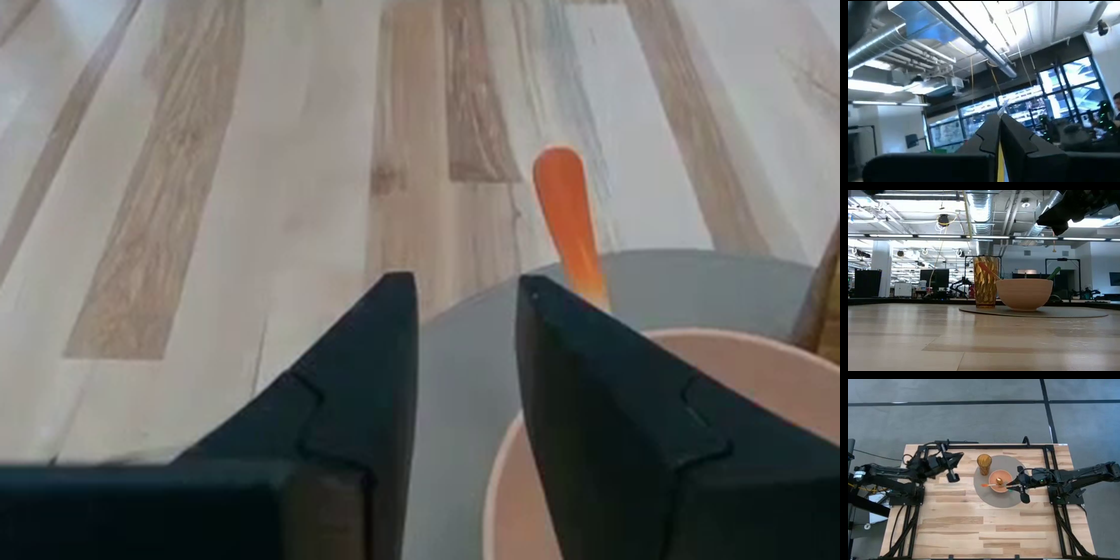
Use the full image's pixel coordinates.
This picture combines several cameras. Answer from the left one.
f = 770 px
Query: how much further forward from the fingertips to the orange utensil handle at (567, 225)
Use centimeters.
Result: Roughly 13.5 centimeters ahead of the tips.
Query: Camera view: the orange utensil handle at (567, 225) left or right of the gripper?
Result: It's right for the orange utensil handle at (567, 225).
